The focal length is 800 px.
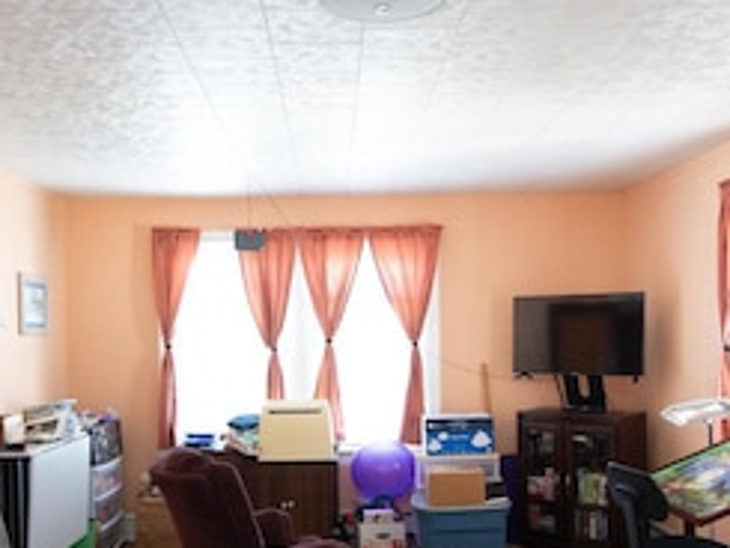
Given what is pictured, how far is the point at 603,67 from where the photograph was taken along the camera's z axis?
11.3 feet

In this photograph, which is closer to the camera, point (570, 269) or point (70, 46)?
point (70, 46)

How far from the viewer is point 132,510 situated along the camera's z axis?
19.8ft

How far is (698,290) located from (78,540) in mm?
4394

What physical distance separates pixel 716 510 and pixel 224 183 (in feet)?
12.4

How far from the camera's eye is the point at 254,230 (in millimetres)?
6247

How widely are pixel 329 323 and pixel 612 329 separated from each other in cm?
210

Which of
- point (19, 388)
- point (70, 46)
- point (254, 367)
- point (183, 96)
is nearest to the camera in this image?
point (70, 46)

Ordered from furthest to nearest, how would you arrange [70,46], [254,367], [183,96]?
[254,367] > [183,96] > [70,46]

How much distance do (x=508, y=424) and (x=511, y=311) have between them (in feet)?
2.93

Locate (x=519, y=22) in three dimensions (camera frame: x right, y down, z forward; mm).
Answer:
(544, -877, 2942)

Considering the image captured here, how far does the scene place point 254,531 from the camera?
3.48 metres

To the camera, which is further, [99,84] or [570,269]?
[570,269]

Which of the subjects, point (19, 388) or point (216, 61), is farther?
point (19, 388)

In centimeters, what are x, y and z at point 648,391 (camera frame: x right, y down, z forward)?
(211, 91, 596)

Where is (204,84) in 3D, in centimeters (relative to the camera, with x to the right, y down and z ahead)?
(-71, -81, 355)

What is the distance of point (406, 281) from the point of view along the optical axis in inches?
246

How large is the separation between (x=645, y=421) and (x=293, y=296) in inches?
110

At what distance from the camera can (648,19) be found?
295 centimetres

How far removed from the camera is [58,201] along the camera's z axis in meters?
6.19

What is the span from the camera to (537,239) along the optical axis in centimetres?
640

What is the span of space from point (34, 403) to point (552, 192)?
13.8 ft

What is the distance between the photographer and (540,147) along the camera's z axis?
485 cm
